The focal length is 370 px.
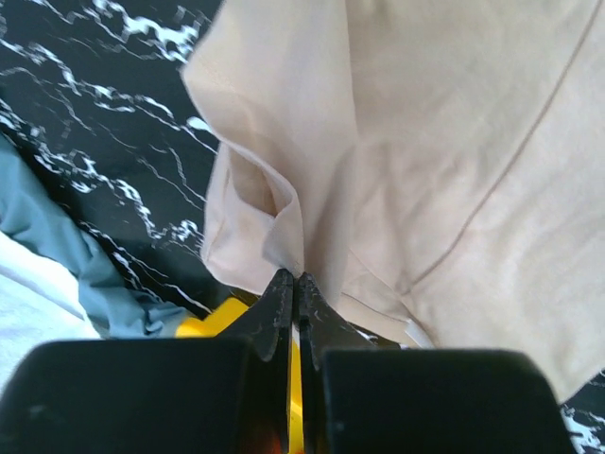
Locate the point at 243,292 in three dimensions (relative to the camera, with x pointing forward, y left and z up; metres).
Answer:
(0.345, 0.057, -0.058)

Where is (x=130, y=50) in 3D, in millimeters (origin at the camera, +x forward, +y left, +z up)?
(267, 127, 132)

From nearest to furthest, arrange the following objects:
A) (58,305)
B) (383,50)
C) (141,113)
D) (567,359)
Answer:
(383,50)
(567,359)
(141,113)
(58,305)

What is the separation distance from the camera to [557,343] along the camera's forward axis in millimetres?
222

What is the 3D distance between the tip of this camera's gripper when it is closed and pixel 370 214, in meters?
0.103

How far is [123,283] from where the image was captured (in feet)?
1.399

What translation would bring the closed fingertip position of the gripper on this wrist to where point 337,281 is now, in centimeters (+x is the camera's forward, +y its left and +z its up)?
(3.2, -1.9, -0.6)

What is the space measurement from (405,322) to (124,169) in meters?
0.277

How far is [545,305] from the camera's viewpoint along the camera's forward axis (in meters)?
0.213

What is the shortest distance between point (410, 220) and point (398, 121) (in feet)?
0.195

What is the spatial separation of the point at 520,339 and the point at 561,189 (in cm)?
10.2

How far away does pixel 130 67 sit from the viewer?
27.4cm

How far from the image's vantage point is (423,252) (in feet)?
0.756

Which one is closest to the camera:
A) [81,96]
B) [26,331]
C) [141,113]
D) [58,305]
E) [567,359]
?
[567,359]

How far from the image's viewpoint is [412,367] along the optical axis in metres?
0.032

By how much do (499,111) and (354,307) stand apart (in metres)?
0.165

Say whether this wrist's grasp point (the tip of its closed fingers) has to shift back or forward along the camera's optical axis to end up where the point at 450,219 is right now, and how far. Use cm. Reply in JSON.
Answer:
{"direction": "forward", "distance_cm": 6.3}

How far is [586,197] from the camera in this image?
7.08 inches

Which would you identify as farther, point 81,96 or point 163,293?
point 163,293

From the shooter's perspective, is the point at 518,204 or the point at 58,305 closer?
the point at 518,204

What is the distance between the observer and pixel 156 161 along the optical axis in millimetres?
312

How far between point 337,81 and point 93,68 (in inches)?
9.03

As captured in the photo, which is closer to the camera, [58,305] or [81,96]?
[81,96]

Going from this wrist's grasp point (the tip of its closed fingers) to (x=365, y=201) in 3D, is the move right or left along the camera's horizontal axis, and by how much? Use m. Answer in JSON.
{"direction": "right", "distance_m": 0.041}

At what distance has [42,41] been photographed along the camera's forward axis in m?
0.303

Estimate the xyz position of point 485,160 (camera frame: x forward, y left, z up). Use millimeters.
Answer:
(196, -97, 38)

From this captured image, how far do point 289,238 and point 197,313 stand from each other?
288 mm
